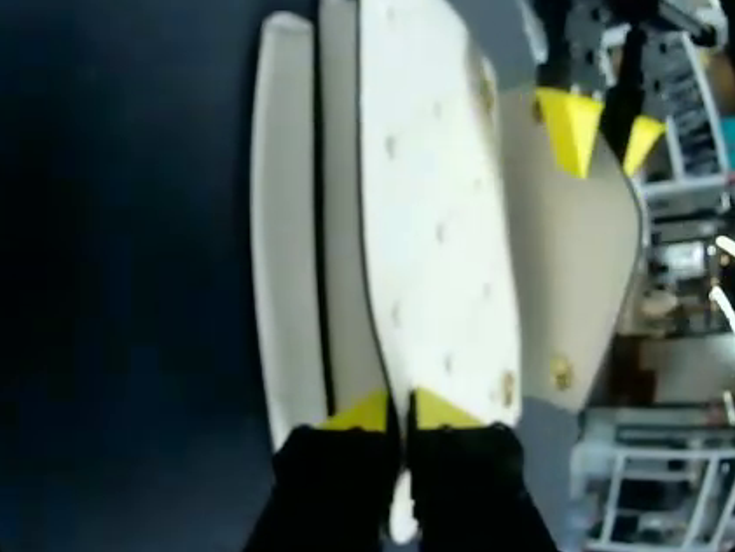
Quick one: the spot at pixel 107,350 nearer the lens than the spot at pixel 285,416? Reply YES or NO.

YES.

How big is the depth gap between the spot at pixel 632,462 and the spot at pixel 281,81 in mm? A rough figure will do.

2307

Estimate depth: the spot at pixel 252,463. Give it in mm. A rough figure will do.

124

